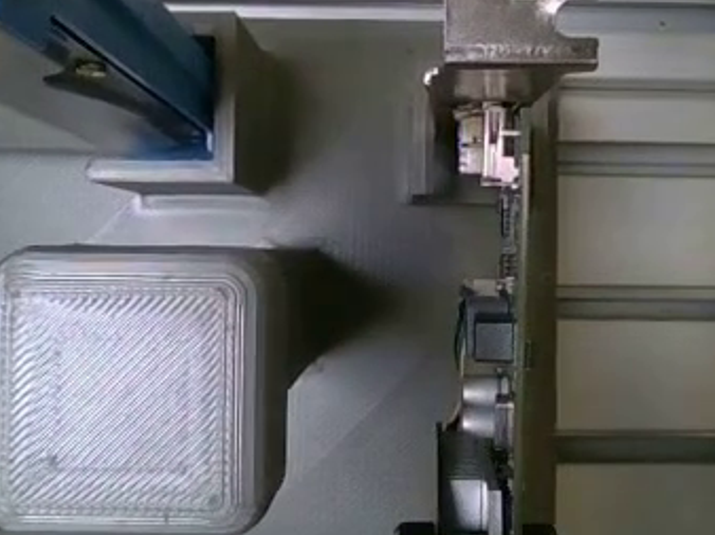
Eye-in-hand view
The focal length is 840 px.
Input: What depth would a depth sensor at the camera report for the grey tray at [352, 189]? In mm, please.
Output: 219
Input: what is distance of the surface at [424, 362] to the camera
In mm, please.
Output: 219
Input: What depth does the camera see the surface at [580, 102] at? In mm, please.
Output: 220
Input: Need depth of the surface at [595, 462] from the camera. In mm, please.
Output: 221
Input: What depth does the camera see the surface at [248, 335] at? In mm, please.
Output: 81
